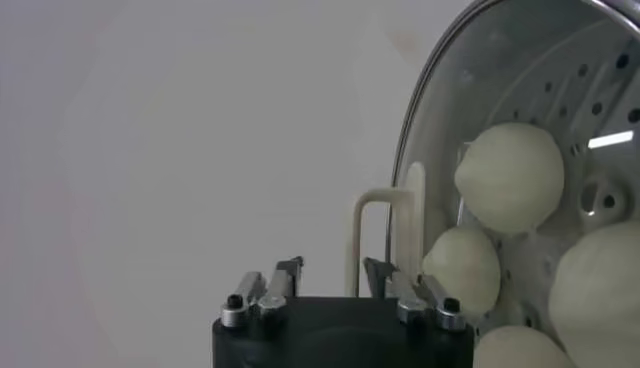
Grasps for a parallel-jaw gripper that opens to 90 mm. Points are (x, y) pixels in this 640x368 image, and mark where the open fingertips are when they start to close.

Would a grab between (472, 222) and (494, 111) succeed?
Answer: No

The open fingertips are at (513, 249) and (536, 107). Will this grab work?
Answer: Yes

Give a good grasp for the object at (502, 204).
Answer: [[507, 242], [535, 113]]

